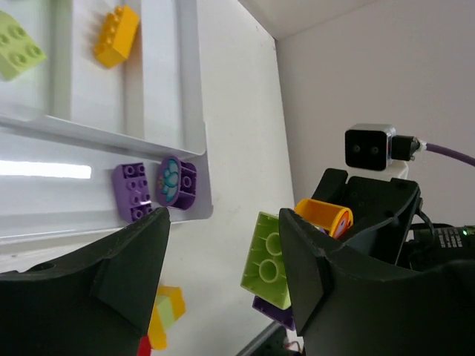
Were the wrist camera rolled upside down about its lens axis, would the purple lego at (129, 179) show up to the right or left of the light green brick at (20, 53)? Left.
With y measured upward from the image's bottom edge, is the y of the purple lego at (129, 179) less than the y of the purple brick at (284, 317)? No.
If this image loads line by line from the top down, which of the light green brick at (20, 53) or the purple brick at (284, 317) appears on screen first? The light green brick.
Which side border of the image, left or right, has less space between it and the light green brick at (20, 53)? Left.
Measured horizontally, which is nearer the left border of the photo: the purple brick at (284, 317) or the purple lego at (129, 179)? The purple lego.
